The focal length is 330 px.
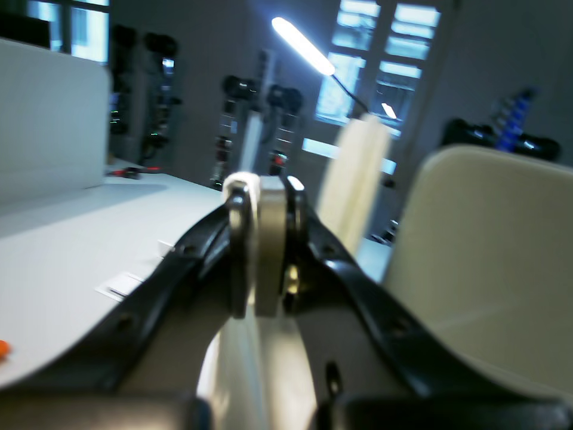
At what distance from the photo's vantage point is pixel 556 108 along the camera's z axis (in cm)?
171.9

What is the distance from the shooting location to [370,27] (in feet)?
6.134

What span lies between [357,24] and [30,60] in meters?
1.711

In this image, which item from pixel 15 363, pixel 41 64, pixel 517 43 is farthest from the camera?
pixel 517 43

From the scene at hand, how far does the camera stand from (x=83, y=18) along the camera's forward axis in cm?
217.8

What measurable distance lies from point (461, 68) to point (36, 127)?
76.86 inches

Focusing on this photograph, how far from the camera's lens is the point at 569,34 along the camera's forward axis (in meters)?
1.649

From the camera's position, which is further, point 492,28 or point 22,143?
point 492,28

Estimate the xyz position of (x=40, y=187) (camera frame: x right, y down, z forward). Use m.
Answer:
(-0.623, -0.069, 0.784)

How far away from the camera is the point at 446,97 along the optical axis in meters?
1.839

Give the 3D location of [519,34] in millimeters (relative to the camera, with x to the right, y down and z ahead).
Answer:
(1180, -913, 1705)

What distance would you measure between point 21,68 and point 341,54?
1.670m

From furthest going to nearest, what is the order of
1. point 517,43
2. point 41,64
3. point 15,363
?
point 517,43
point 41,64
point 15,363

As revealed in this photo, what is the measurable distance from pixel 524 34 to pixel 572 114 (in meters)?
0.471

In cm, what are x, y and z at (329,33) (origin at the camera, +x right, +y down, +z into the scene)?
(24.6, -106.0, 192.2)

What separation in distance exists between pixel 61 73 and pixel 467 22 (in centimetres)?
191.7

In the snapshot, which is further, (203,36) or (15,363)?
(203,36)

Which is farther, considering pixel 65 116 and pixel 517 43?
pixel 517 43

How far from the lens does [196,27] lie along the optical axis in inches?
82.77

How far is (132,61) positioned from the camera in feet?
6.805

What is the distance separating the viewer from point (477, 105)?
1807mm

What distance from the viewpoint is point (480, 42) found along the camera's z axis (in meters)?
1.755

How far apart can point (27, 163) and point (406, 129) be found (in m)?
1.798
